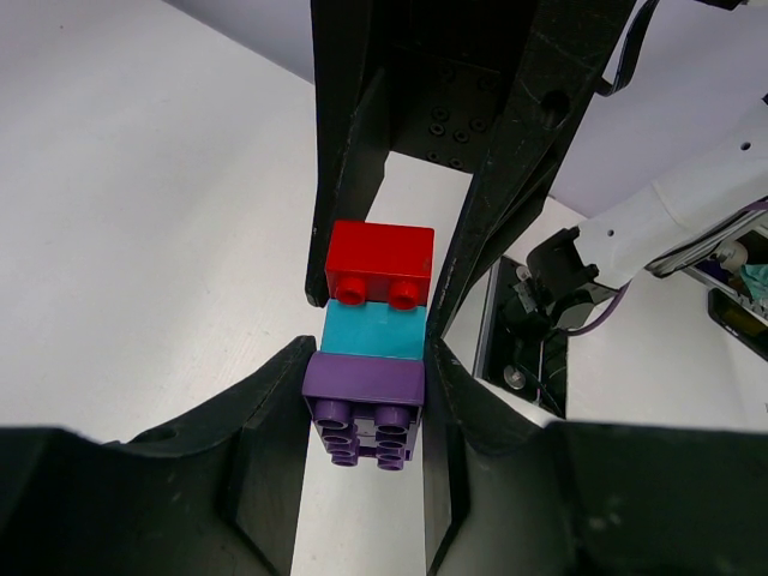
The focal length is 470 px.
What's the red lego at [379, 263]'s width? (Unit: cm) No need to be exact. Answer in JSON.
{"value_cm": 3}
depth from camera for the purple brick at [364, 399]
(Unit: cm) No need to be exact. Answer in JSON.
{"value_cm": 12}
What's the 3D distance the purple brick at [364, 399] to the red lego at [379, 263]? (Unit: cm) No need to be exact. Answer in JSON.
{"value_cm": 4}
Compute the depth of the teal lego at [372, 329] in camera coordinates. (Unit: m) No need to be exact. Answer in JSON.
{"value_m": 0.14}
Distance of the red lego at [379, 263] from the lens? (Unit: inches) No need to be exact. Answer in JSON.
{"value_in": 5}
